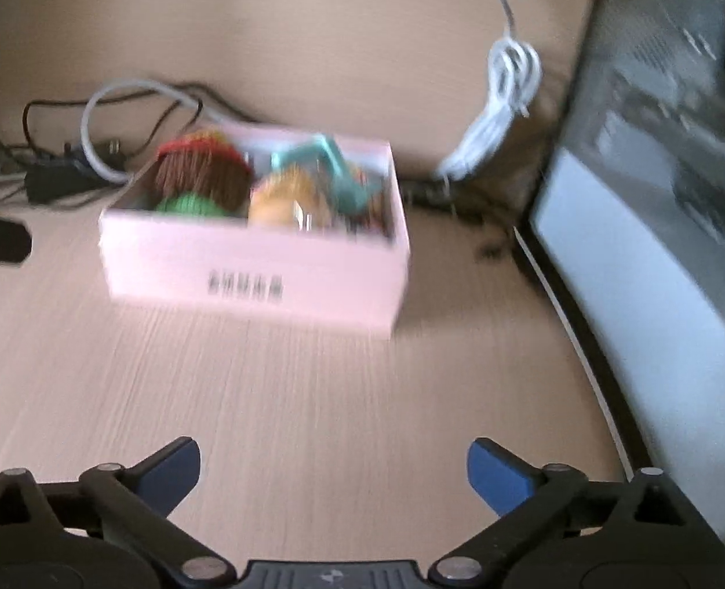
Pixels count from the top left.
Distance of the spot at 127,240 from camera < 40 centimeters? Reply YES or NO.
YES
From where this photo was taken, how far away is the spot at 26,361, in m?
0.221 meters from the camera.
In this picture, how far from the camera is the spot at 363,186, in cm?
It's 35.0 centimeters away.
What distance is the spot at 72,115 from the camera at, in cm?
It's 38.6 centimeters away.
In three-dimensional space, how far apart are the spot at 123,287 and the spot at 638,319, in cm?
roughly 34.3 centimeters
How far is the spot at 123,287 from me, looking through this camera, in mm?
Its depth is about 270 millimeters.
